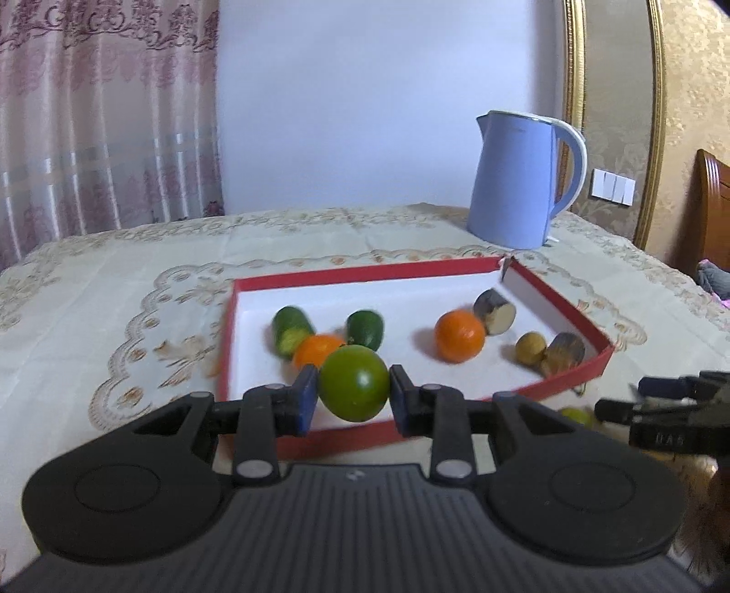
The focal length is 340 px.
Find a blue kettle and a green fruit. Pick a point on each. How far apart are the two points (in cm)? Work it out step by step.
Blue kettle: pixel (513, 209), depth ~ 50.7 cm
Green fruit: pixel (353, 375), depth ~ 13.6 cm
Difference in the image plane ~ 30.9 cm
Depth difference = 50.7 - 13.6 = 37.1 cm
Straight-line distance = sqrt(difference in the image plane**2 + depth difference**2) = sqrt(30.9**2 + 37.1**2) = 48.3 cm
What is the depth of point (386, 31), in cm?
88.4
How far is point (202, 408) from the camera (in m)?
0.08
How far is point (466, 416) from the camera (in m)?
0.08
